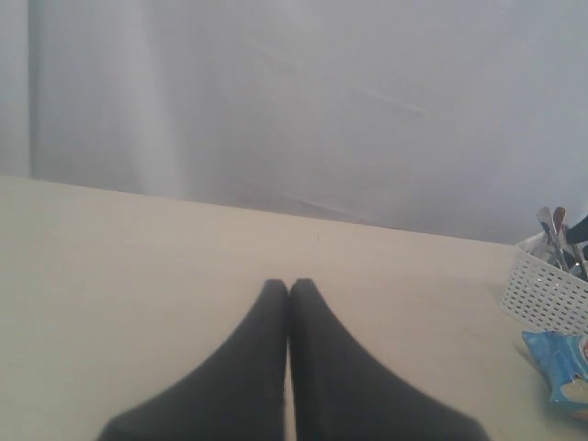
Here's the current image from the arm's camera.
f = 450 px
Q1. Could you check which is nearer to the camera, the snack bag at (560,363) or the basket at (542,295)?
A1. Of the snack bag at (560,363) and the basket at (542,295), the camera is closer to the snack bag.

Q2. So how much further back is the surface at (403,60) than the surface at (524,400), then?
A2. The surface at (403,60) is farther from the camera than the surface at (524,400) by 389 millimetres.

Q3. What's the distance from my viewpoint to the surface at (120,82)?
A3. The camera is separated from the surface at (120,82) by 759 millimetres.

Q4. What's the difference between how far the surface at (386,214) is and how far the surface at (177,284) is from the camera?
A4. The range offset of the surface at (386,214) beyond the surface at (177,284) is 494 millimetres.

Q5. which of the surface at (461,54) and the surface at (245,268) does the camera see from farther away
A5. Measured from the camera, the farther of the surface at (461,54) and the surface at (245,268) is the surface at (461,54).

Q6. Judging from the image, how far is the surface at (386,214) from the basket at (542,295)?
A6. The Euclidean distance from the surface at (386,214) to the basket at (542,295) measures 447 millimetres.

